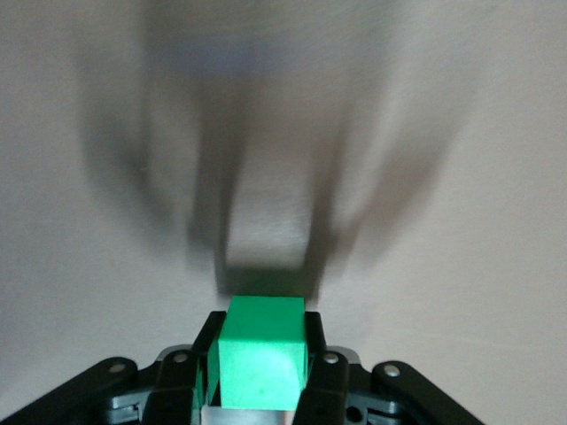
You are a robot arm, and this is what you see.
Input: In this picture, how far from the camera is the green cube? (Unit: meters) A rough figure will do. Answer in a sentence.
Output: That's 0.13 m.
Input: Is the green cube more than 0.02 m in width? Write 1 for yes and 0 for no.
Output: 1
